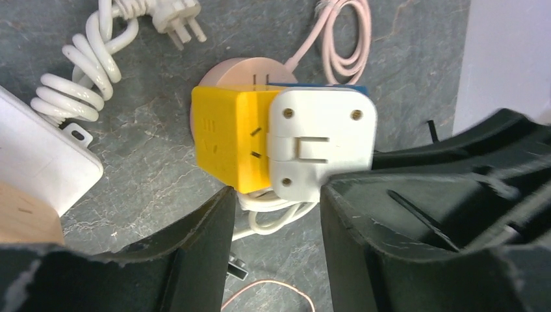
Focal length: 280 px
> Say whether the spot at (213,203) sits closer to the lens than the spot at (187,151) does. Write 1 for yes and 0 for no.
1
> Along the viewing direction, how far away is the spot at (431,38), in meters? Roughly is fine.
0.46 metres.
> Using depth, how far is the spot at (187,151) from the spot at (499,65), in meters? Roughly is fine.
0.62 metres.
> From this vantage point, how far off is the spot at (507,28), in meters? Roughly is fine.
0.53 metres.
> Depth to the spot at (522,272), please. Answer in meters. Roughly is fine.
0.03 metres.
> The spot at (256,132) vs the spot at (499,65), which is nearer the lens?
The spot at (256,132).
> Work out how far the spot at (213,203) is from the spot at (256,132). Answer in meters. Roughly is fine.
0.05 metres.
